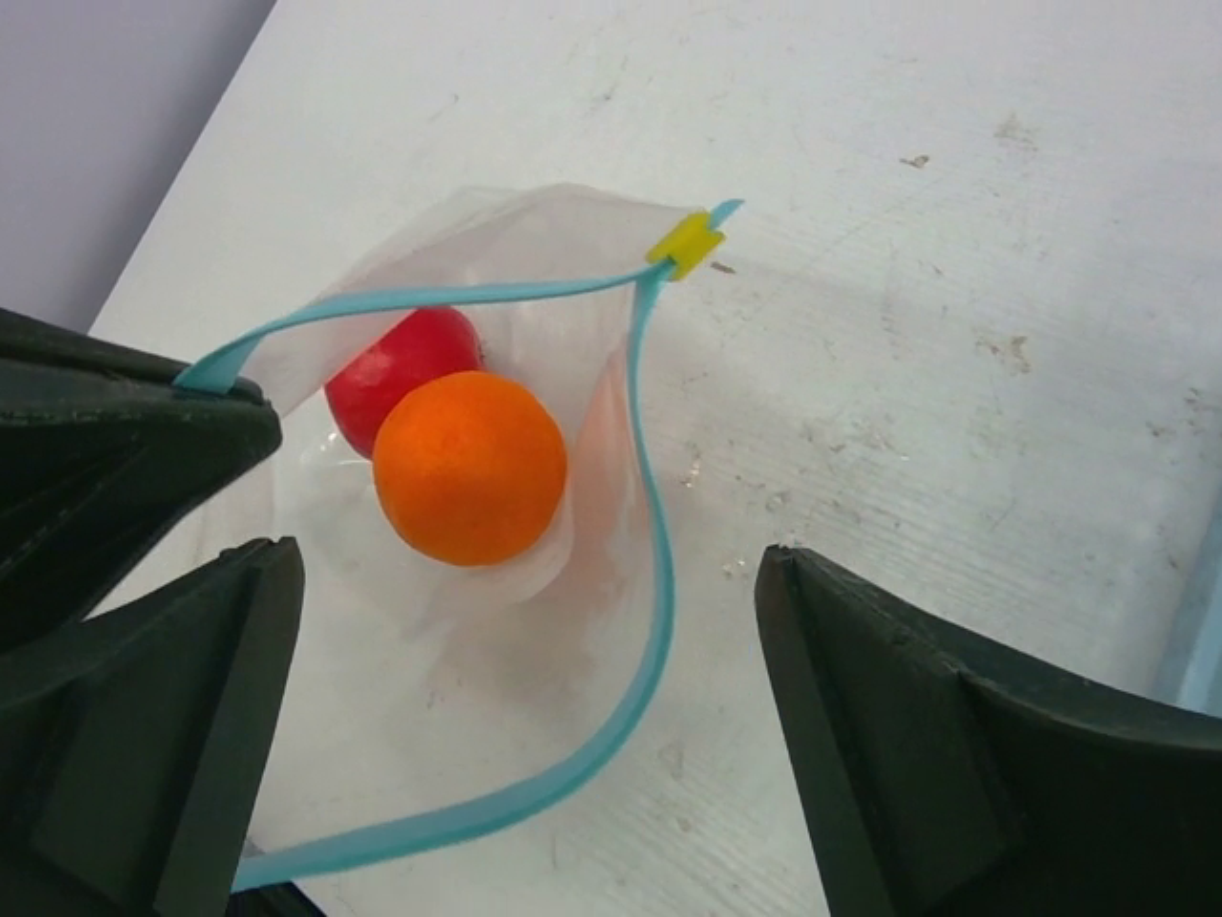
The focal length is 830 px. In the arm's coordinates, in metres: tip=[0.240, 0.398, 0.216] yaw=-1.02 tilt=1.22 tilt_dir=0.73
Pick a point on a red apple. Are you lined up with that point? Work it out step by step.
Red apple: at (428, 348)
Going straight down, the gripper lands at: (751, 647)
Offset right in the picture ~ -0.113 m
Offset up in the picture ~ 0.122 m
Picture right, in the arm's axes = (cos(yaw), sin(yaw)) = (cos(-1.02), sin(-1.02)) = (0.523, -0.852)
Picture up, in the arm's axes = (-sin(yaw), cos(yaw)) = (0.852, 0.523)
Move = offset right * picture right + offset up * picture up = -0.113 * (0.523, -0.852) + 0.122 * (0.852, 0.523) = (0.045, 0.160) m
Goal = tip + move = (0.240, 0.398) + (0.045, 0.160) = (0.285, 0.558) m
Length of the move = sqrt(0.045**2 + 0.160**2) = 0.166 m
Lined up (within 0.02 m)? 0.166 >= 0.02, so no
